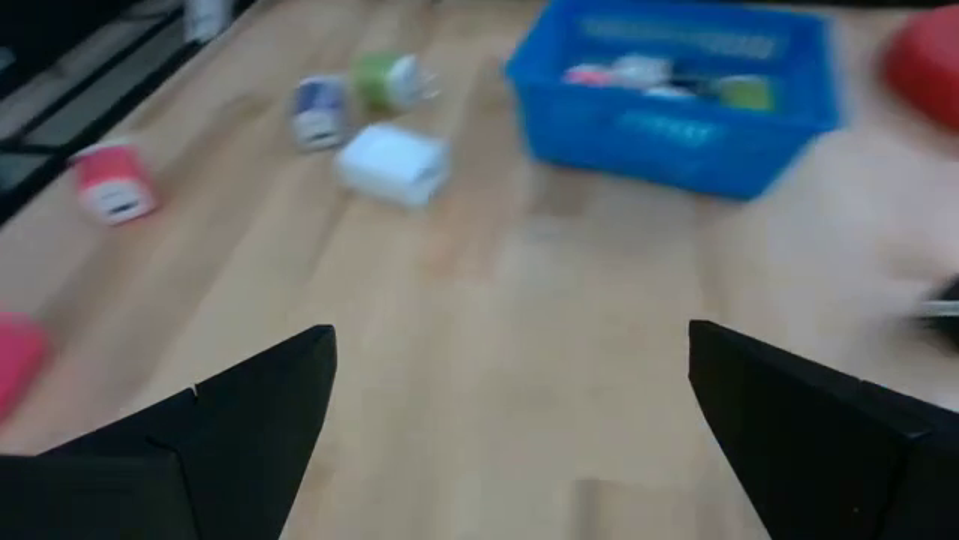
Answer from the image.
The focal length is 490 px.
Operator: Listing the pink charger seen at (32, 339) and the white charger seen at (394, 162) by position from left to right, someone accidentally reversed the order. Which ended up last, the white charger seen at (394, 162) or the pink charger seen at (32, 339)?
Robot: the pink charger
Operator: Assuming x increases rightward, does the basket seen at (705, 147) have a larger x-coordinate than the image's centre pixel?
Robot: yes
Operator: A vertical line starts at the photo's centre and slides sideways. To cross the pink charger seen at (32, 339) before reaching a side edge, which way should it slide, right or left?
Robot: left
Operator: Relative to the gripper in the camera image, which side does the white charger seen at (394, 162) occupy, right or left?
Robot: left
